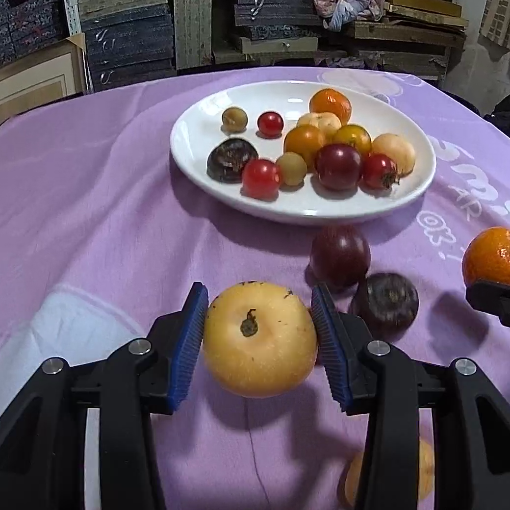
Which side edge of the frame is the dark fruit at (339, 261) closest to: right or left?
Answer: Right.
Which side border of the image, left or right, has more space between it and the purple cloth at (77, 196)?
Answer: Right.
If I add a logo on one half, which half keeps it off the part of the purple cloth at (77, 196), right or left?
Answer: Right.
